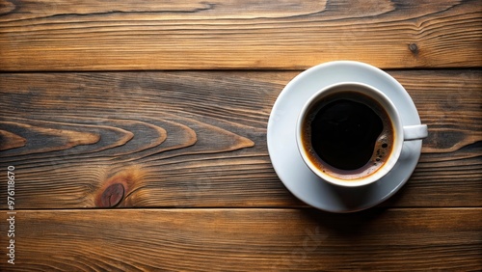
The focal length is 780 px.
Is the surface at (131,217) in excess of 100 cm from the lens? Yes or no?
no

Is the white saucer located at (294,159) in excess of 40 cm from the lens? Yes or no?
yes

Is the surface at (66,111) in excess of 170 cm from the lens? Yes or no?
no

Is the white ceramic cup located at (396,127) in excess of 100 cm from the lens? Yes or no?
no

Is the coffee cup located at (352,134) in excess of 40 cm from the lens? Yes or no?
yes

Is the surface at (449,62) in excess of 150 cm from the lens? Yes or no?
no

